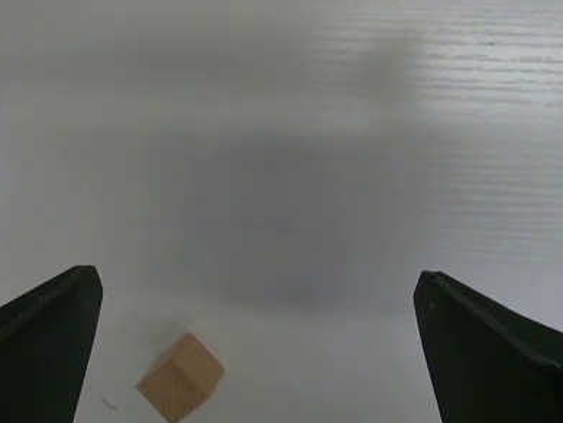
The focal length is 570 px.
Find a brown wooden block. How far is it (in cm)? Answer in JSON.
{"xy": [184, 375], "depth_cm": 29.1}
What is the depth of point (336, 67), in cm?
27.1
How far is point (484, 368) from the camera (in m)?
0.103
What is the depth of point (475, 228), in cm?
27.3
